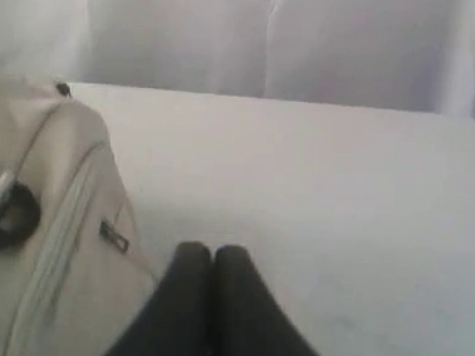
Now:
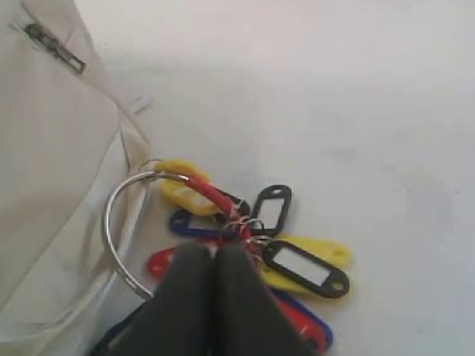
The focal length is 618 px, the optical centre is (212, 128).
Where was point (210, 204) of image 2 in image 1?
out of view
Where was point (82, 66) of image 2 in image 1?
[126, 244]
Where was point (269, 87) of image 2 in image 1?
[282, 245]
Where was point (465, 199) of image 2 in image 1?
out of view
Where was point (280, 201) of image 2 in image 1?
out of view
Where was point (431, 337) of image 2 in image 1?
out of view
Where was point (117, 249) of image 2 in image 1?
out of view
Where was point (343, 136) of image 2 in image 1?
[343, 304]
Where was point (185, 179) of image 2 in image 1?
out of view
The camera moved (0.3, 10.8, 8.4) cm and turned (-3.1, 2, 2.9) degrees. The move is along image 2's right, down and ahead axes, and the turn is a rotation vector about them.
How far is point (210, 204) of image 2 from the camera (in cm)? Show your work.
Same point in image 1: out of view, so can't triangulate
Estimated depth ≈ 36.1 cm
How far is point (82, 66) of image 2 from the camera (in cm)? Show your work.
Same point in image 1: (126, 244)
Lens distortion: small
Corrected for the turn = (126, 244) rotated by (3.1, -2, -2.9) degrees = (110, 215)
Disparity in y = 215 - 66 = 149 px
Pixels from centre = 215 - 128 = 87 px
Depth = (focal length × move down - pixels from centre × move ahead) / disparity = (618 × 10.8 - 87 × 8.4) / 149 = (6674.4 - 730.8) / 149 = 5943.6 / 149 = 39.9 cm
